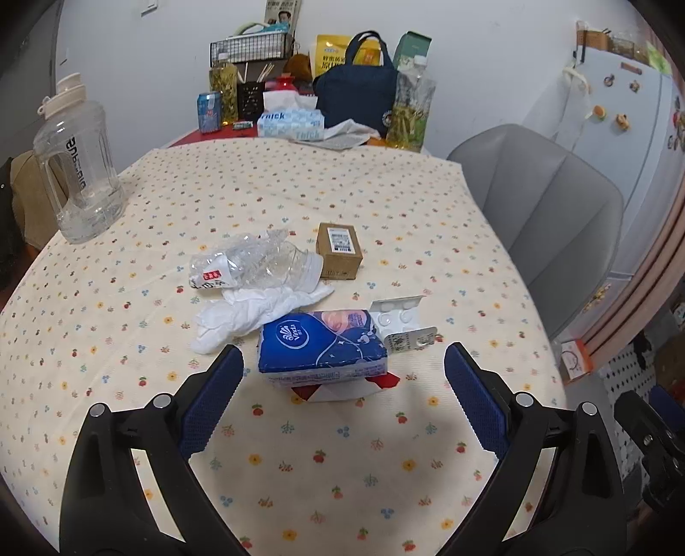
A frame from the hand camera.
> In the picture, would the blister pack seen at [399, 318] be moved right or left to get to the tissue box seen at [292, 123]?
left
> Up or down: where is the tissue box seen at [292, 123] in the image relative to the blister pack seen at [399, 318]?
up
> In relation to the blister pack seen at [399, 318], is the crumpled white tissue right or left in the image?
left
